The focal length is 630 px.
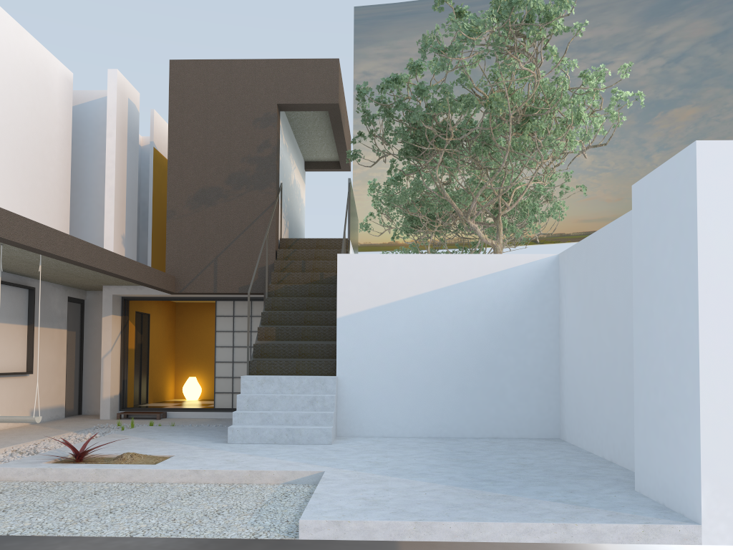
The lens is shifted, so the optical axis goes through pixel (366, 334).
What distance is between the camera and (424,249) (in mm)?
21913

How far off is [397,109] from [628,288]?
15.7 feet

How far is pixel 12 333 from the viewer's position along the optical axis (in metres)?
8.95

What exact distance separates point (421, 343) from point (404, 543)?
8.75 feet

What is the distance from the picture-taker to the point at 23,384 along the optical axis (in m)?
9.27

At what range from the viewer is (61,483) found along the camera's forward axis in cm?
529

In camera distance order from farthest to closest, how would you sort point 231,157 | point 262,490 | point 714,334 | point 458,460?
point 231,157
point 458,460
point 262,490
point 714,334

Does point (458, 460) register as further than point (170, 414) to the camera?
No

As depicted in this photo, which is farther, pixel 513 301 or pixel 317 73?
pixel 317 73

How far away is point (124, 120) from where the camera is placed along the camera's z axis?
10826 mm

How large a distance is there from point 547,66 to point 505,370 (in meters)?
16.7

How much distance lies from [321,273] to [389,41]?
1617 cm

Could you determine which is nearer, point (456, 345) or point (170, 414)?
point (456, 345)

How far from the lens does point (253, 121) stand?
33.1ft

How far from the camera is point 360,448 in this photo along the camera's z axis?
667cm

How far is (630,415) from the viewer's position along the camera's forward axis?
5.45m

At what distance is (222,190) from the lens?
10.1 metres

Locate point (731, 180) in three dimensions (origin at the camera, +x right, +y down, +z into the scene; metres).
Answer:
(2.14, -0.91, 3.71)

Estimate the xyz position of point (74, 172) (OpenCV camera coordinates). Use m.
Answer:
(-5.21, -2.89, 11.30)

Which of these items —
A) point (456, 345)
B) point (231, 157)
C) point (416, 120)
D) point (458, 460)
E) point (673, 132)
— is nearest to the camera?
point (458, 460)

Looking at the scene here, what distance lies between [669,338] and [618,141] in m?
17.9

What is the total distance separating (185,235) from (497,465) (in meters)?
6.58

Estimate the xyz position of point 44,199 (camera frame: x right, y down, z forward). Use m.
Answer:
(-5.00, -2.10, 9.79)
